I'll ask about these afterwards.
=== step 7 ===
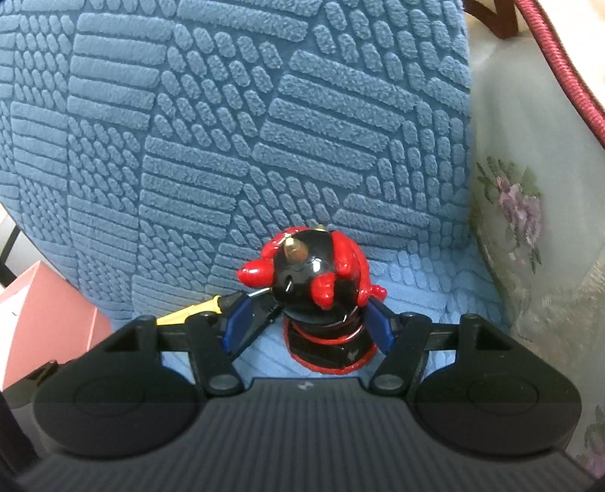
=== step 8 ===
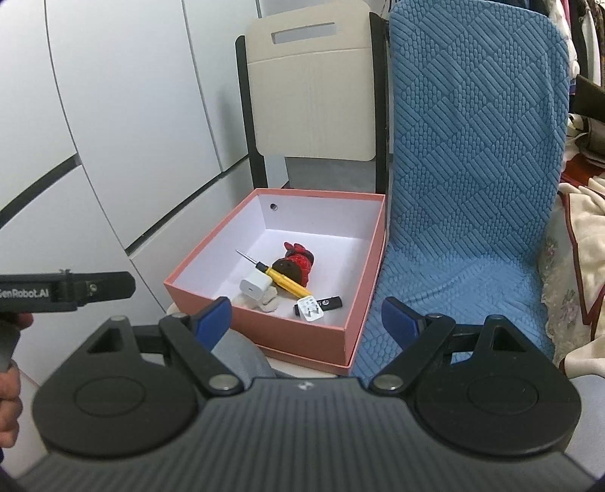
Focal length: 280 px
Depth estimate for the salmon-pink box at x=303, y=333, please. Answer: About 335mm
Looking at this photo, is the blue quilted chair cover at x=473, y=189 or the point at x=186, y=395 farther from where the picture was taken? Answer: The blue quilted chair cover at x=473, y=189
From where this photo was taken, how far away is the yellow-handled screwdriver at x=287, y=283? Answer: About 490mm
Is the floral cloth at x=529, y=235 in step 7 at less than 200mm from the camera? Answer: Yes
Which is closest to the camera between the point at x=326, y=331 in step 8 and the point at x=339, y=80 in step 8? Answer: The point at x=326, y=331 in step 8
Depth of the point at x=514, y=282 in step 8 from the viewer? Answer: About 453mm
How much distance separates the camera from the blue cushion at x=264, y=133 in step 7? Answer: About 138mm
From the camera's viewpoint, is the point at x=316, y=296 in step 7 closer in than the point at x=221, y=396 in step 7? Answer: No
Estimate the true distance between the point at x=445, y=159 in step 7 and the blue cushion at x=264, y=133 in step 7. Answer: About 103mm
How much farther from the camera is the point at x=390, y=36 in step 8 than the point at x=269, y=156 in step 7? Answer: 244mm
